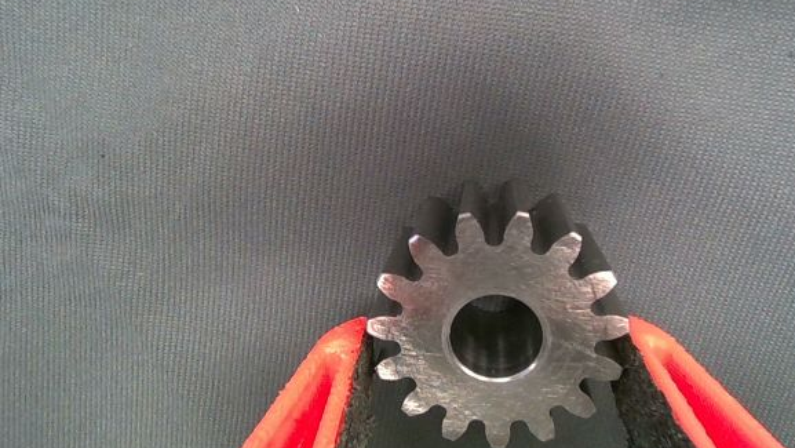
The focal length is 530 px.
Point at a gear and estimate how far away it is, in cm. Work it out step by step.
Pixel: (498, 330)
Endpoints: (404, 257), (603, 379)
Size in the image = √((603 - 404)² + (379 - 257)²) = 233 px
Real size ≈ 3.7 cm
Distance = focal length · real size / size in the image = 530 · 3.7 / 233 = 8.4 cm
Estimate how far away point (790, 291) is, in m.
0.102
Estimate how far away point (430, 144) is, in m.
0.100
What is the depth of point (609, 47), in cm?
9.3
